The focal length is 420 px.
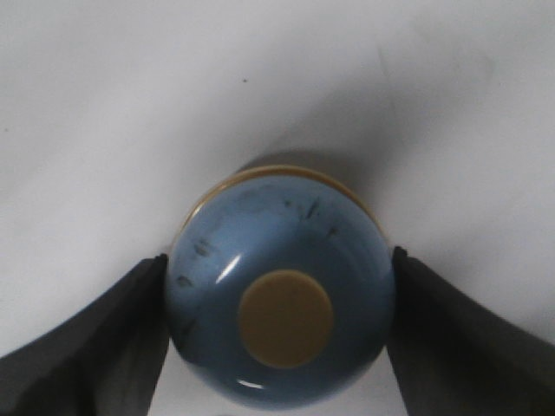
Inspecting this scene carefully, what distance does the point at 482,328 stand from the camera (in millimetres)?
79

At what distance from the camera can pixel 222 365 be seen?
93 mm

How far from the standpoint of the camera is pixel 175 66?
0.450 feet

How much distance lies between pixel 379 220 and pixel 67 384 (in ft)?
0.32

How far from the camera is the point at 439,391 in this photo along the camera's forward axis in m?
0.09

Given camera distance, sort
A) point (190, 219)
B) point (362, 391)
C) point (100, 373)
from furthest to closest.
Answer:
point (362, 391)
point (190, 219)
point (100, 373)

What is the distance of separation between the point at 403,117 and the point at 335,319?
0.07 meters

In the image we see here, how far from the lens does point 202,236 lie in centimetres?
9.6

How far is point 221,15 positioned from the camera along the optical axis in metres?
0.14

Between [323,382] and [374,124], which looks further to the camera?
[374,124]

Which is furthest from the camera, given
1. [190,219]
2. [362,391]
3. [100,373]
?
[362,391]

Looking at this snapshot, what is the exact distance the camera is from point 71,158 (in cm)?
13.6

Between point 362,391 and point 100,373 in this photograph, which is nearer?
point 100,373

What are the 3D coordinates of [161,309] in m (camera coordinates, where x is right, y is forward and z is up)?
(-0.029, 0.108, -0.030)

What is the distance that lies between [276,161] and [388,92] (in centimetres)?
4.3

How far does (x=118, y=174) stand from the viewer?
0.14m

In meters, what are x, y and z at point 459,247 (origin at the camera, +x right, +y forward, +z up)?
(0.057, 0.135, -0.019)

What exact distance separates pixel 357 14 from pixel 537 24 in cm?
5.8

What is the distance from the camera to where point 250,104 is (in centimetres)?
13.7

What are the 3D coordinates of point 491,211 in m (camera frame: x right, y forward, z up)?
(0.067, 0.135, -0.007)

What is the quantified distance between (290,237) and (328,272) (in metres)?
0.01

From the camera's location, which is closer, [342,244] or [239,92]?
[342,244]

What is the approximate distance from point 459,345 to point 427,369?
0.052 ft
